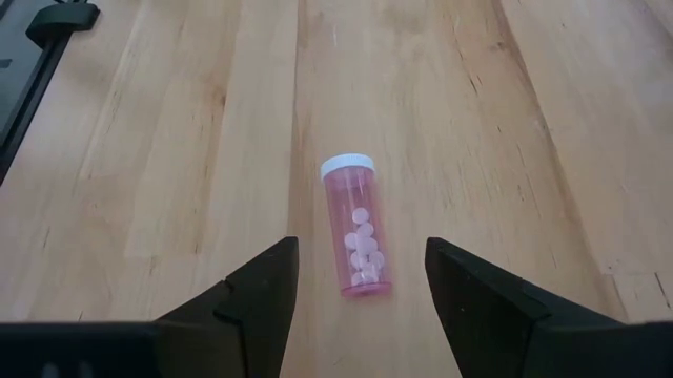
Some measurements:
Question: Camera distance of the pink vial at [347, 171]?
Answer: Estimated at 16.2 centimeters.

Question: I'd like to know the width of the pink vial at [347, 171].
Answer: Close to 2.4 centimeters.

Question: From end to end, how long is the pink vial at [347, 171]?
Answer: About 6.4 centimeters, I think.

